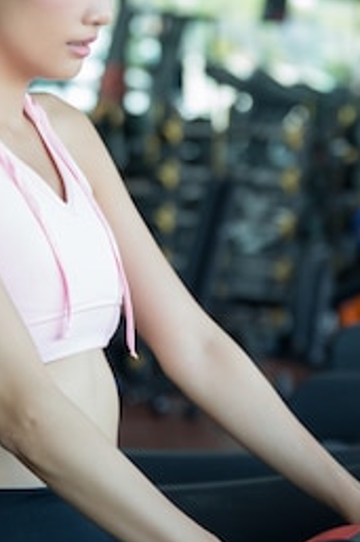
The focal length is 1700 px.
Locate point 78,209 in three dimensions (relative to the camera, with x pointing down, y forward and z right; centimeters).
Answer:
(-5, 153, -9)

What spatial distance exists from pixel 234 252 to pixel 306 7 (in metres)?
3.93

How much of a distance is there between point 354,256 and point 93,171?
22.9 ft

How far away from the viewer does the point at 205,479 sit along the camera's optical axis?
216 centimetres

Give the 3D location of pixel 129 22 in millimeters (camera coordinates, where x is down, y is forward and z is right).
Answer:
(-1274, 8665, -261)

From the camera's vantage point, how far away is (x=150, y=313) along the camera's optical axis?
5.47 feet

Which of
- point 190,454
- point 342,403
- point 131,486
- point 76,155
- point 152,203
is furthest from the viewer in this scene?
point 152,203

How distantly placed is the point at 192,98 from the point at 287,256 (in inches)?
76.8

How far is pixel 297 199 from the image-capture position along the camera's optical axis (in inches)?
316

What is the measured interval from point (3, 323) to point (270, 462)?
16.8 inches

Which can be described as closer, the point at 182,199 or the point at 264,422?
the point at 264,422

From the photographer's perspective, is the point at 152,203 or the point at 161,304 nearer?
the point at 161,304

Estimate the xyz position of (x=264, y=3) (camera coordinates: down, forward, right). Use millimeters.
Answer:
(-1694, 10664, 532)

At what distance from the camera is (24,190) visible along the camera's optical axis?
147 cm

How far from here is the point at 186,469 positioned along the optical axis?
2145 mm

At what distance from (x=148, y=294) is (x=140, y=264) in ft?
0.11

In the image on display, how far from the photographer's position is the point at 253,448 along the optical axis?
167 cm

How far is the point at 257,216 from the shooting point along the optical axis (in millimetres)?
7932

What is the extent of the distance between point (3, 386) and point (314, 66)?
10.5 metres

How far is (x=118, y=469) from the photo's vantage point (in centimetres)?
133

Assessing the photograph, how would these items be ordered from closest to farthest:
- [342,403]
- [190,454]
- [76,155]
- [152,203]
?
[76,155] < [190,454] < [342,403] < [152,203]

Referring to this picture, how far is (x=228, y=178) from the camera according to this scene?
252 inches

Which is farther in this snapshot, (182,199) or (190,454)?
(182,199)
